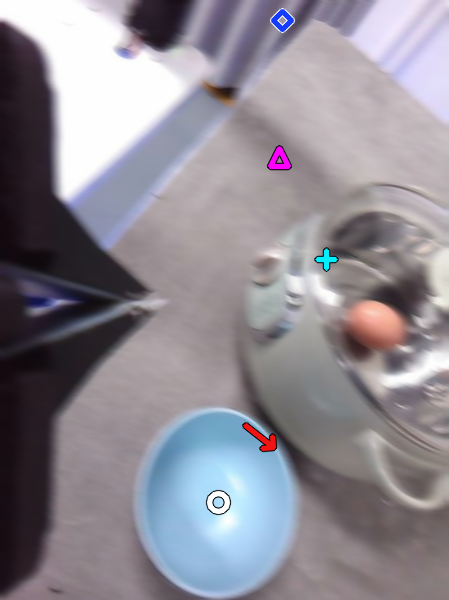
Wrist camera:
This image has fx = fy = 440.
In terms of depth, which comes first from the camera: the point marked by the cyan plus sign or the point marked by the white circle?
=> The point marked by the white circle
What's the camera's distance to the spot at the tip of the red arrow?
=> ~34.4 centimetres
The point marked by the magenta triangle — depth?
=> ~56.1 centimetres
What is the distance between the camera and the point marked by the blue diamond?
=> ~141.6 centimetres
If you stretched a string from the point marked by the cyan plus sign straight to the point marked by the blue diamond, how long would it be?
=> ~130.7 centimetres
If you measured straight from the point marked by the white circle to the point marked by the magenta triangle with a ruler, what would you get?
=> ~40.9 centimetres
